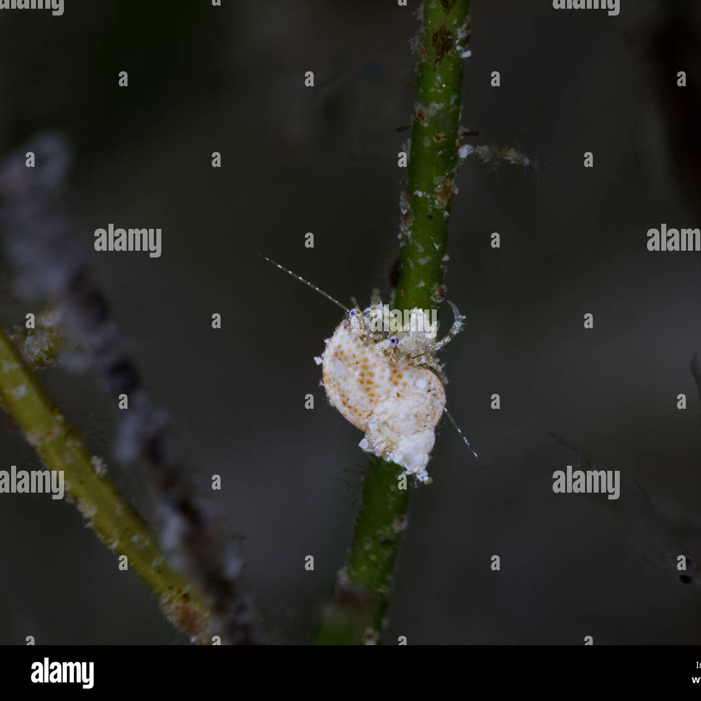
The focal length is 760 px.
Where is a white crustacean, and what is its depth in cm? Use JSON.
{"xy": [387, 381], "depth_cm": 3.6}
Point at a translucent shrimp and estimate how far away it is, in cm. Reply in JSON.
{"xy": [646, 530], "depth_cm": 4.3}
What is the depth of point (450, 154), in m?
0.03
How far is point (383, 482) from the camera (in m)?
0.04
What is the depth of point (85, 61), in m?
0.04
